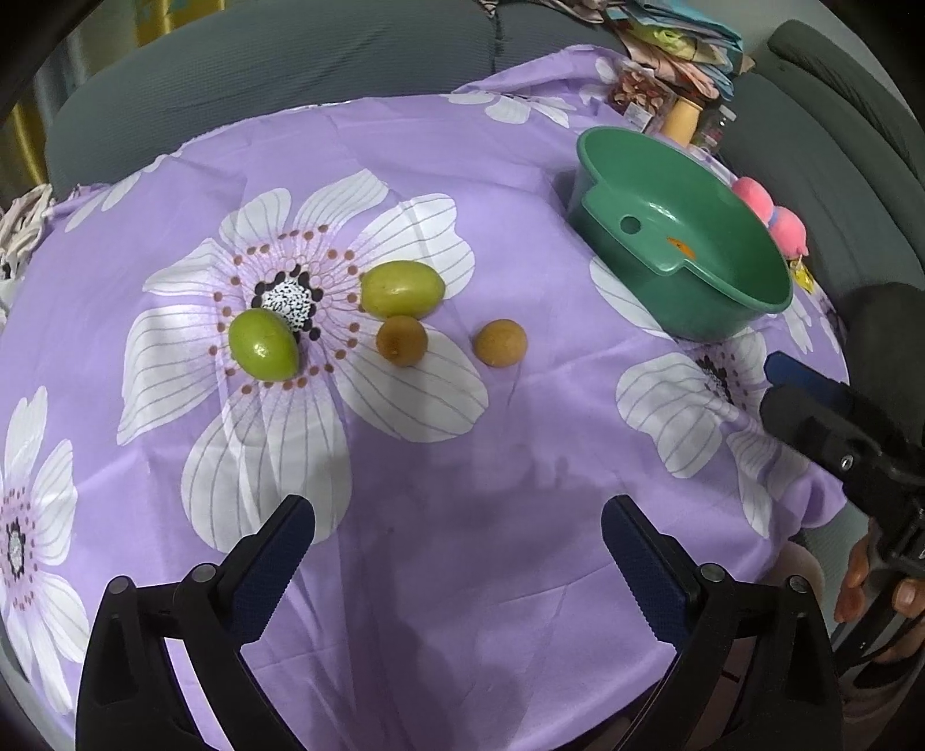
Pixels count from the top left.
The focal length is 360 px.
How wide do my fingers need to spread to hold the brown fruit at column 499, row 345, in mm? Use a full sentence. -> The span of the brown fruit at column 499, row 345 from edge to edge is 28 mm.
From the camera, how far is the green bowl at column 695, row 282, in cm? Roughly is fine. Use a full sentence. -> In this image, the depth of the green bowl at column 695, row 282 is roughly 16 cm.
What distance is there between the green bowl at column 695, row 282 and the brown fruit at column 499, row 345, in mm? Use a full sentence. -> The real-world distance between the green bowl at column 695, row 282 and the brown fruit at column 499, row 345 is approximately 122 mm.
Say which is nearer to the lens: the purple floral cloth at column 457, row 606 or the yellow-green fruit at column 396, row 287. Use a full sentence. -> Of the two, the purple floral cloth at column 457, row 606 and the yellow-green fruit at column 396, row 287, the one nearest the camera is the purple floral cloth.
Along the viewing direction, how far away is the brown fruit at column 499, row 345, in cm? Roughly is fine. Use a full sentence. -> From the viewpoint of this photo, the brown fruit at column 499, row 345 is 18 cm away.
